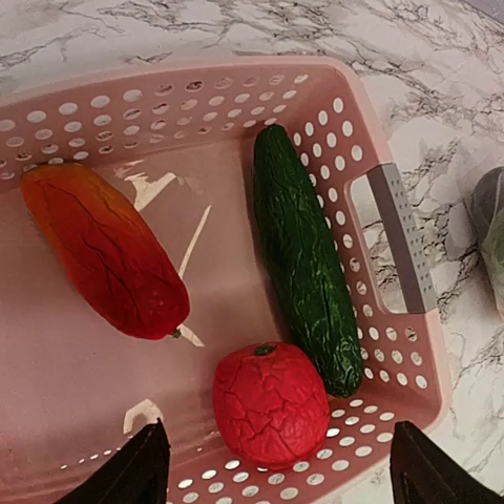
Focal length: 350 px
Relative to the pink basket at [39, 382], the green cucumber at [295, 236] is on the right in the image.
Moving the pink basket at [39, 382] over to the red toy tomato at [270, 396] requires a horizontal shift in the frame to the right.
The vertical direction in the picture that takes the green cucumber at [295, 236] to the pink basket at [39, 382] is down.
